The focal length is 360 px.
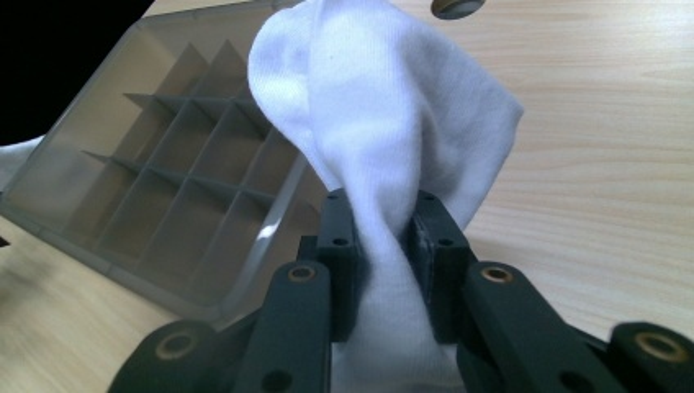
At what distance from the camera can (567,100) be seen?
0.776 ft

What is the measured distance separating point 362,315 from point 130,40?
0.43m

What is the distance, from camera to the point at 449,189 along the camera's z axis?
0.382 ft

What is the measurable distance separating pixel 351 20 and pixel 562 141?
0.631 ft

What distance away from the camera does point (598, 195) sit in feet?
0.67

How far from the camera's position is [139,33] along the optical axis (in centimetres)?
38.6

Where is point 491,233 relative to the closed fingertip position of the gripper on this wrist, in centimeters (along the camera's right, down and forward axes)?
(7.9, 1.6, 10.3)

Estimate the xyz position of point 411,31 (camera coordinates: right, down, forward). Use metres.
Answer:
(0.016, -0.041, 0.088)

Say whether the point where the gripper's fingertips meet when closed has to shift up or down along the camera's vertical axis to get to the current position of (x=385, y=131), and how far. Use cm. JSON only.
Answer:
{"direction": "up", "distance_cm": 2.2}

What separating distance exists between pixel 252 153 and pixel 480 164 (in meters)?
0.25

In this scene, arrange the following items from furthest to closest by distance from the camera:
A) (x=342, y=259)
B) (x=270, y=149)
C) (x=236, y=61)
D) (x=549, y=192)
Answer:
(x=236, y=61) → (x=270, y=149) → (x=549, y=192) → (x=342, y=259)

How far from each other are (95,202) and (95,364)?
14.0 centimetres

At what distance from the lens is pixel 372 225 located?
3.30 inches

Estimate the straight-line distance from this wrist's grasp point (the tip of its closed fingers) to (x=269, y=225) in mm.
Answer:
85

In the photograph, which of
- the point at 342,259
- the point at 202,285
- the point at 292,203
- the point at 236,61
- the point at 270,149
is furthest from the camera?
the point at 236,61

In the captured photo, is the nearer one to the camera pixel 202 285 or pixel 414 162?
pixel 414 162

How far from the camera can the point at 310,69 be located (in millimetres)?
92

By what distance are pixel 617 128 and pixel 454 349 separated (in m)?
0.21

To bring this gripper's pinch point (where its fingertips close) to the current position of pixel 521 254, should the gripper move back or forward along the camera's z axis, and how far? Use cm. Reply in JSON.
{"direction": "forward", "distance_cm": 9.1}

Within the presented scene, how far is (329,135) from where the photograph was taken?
0.295 ft

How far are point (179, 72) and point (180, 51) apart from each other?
41 millimetres

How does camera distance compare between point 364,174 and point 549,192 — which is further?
point 549,192

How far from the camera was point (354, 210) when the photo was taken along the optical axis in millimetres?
88

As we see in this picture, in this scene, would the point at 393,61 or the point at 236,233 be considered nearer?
the point at 393,61

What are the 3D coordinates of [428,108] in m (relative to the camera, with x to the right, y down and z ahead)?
(0.021, -0.022, 0.090)

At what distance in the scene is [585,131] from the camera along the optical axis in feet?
0.73

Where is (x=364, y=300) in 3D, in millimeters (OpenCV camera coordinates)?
(4, 24, 82)
